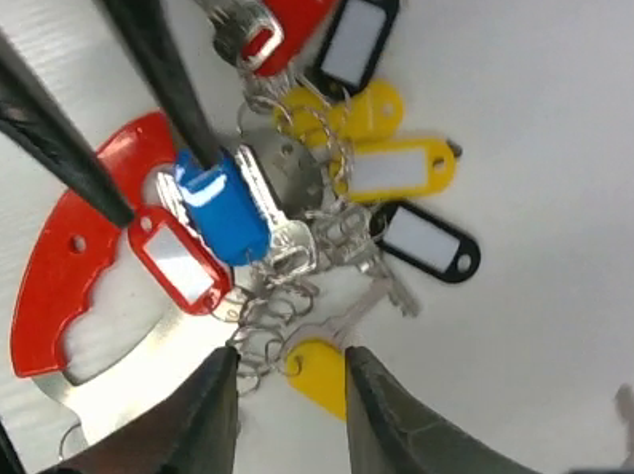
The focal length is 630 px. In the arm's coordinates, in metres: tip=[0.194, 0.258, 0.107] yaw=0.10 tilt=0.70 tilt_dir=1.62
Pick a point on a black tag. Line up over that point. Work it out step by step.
Black tag: pixel (344, 66)
Spot straight below the gripper: (283, 282)
Offset right in the image ≈ 0.022 m
Offset up in the image ≈ 0.081 m
Image right, in the arm's axes = (cos(yaw), sin(yaw)) = (cos(0.10), sin(0.10)) = (0.995, 0.100)
Image up, in the arm's axes = (-sin(yaw), cos(yaw)) = (-0.100, 0.995)
Move = offset right × image right + offset up × image up = 0.022 × (0.995, 0.100) + 0.081 × (-0.100, 0.995) = (0.014, 0.083) m
Target = tip + move = (0.194, 0.258) + (0.014, 0.083) = (0.208, 0.341) m
Distance to move = √(0.014² + 0.083²) = 0.084 m
Lined up before moving (within 0.02 m)? 0.084 ≥ 0.02, so no
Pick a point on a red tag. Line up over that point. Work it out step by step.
Red tag: pixel (184, 268)
Spot straight below the gripper: (283, 282)
Offset right in the image ≈ -0.039 m
Offset up in the image ≈ 0.006 m
Image right, in the arm's axes = (cos(yaw), sin(yaw)) = (cos(0.10), sin(0.10)) = (0.995, 0.100)
Image up, in the arm's axes = (-sin(yaw), cos(yaw)) = (-0.100, 0.995)
Move = offset right × image right + offset up × image up = -0.039 × (0.995, 0.100) + 0.006 × (-0.100, 0.995) = (-0.039, 0.002) m
Target = tip + move = (0.194, 0.258) + (-0.039, 0.002) = (0.155, 0.260) m
Distance to move = √((-0.039)² + 0.002²) = 0.039 m
Lined up before moving (within 0.02 m)? 0.039 ≥ 0.02, so no
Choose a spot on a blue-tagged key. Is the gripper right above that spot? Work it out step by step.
Blue-tagged key: pixel (224, 213)
Spot straight below the gripper: (283, 282)
Offset right in the image ≈ -0.022 m
Offset up in the image ≈ 0.028 m
Image right, in the arm's axes = (cos(yaw), sin(yaw)) = (cos(0.10), sin(0.10)) = (0.995, 0.100)
Image up, in the arm's axes = (-sin(yaw), cos(yaw)) = (-0.100, 0.995)
Move = offset right × image right + offset up × image up = -0.022 × (0.995, 0.100) + 0.028 × (-0.100, 0.995) = (-0.025, 0.026) m
Target = tip + move = (0.194, 0.258) + (-0.025, 0.026) = (0.169, 0.284) m
Distance to move = √((-0.025)² + 0.026²) = 0.036 m
Lined up (within 0.02 m)? 0.036 ≥ 0.02, so no
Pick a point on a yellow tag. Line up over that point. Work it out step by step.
Yellow tag: pixel (372, 117)
Spot straight below the gripper: (283, 282)
Offset right in the image ≈ 0.035 m
Offset up in the image ≈ 0.064 m
Image right, in the arm's axes = (cos(yaw), sin(yaw)) = (cos(0.10), sin(0.10)) = (0.995, 0.100)
Image up, in the arm's axes = (-sin(yaw), cos(yaw)) = (-0.100, 0.995)
Move = offset right × image right + offset up × image up = 0.035 × (0.995, 0.100) + 0.064 × (-0.100, 0.995) = (0.028, 0.067) m
Target = tip + move = (0.194, 0.258) + (0.028, 0.067) = (0.222, 0.325) m
Distance to move = √(0.028² + 0.067²) = 0.073 m
Lined up before moving (within 0.02 m)? 0.073 ≥ 0.02, so no
